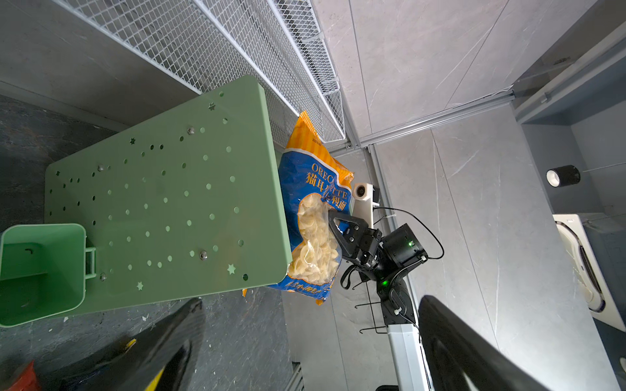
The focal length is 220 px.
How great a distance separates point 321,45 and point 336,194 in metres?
0.219

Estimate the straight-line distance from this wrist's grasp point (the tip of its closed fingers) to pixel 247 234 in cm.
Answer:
13.1

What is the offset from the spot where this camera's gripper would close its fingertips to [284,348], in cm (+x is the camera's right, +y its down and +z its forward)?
(-10.2, 49.9, 69.6)

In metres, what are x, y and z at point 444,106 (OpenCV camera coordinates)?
(0.445, -0.249, 0.743)

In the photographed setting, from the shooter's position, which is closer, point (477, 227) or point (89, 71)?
point (89, 71)

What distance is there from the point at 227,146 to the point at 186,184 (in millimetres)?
61

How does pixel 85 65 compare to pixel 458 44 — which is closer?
pixel 85 65

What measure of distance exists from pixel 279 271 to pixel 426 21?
17.37 inches

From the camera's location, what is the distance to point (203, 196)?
0.748 feet

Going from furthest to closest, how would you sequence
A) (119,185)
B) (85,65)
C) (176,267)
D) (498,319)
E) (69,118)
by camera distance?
1. (498,319)
2. (69,118)
3. (85,65)
4. (119,185)
5. (176,267)

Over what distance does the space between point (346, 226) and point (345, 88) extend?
308 millimetres

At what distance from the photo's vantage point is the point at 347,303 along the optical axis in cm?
83.4

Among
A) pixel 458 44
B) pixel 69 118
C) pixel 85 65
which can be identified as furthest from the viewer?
pixel 458 44

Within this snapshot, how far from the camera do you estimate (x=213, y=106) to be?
0.787ft

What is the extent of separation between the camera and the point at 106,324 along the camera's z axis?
347 mm

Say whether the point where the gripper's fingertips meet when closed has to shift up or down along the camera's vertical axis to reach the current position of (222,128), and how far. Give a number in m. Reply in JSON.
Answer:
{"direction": "up", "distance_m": 0.107}

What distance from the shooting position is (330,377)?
0.821m

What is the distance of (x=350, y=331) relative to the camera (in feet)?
2.687

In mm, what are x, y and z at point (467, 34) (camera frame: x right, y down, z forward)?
(300, -275, 426)

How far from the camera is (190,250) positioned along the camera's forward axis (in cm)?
22.7

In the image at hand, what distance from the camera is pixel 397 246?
41.7cm

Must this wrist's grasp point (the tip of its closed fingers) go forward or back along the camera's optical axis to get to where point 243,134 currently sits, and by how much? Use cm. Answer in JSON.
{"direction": "forward", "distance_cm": 12.7}

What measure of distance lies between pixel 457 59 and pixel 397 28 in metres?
0.218

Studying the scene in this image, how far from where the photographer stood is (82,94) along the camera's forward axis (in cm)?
36.4

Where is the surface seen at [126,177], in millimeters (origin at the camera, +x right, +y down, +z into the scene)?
(-226, -8, 264)

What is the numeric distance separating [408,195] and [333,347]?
23.89 inches

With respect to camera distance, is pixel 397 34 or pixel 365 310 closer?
pixel 397 34
